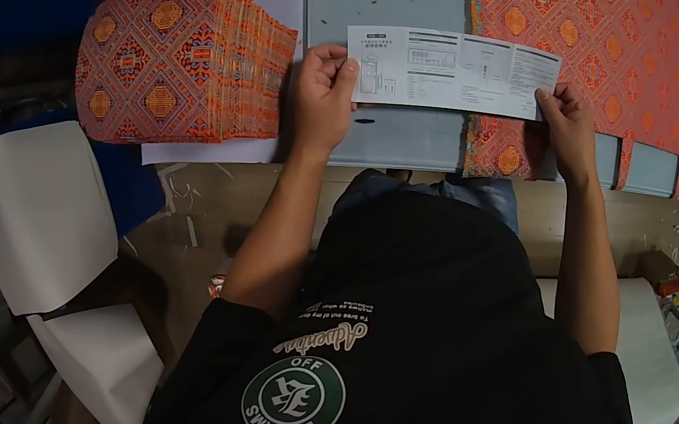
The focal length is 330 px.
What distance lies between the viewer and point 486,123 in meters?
0.404

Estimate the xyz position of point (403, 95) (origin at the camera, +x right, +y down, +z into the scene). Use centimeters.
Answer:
(7.9, -14.3, 37.9)

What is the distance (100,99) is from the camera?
28.5 cm

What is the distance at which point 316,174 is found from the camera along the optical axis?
0.401m

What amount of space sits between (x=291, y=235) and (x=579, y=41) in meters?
0.508

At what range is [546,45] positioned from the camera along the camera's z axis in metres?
0.350

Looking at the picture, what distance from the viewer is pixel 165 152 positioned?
509 mm

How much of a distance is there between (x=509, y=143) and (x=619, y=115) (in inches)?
8.65

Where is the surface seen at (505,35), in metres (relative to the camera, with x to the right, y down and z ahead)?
(0.232, -0.243, 0.359)

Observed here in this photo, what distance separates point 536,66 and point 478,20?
101mm

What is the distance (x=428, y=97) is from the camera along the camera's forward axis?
1.240ft

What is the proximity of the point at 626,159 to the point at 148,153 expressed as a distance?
828 millimetres

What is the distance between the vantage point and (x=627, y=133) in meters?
0.359

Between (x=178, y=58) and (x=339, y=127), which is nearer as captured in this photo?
(x=178, y=58)

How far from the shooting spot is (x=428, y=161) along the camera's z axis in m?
0.451

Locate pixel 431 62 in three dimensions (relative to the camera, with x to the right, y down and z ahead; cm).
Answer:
(11.5, -18.4, 36.2)

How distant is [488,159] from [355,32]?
9.64 inches

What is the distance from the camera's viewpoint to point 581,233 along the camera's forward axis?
32.7 centimetres

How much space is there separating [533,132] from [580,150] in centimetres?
9.4
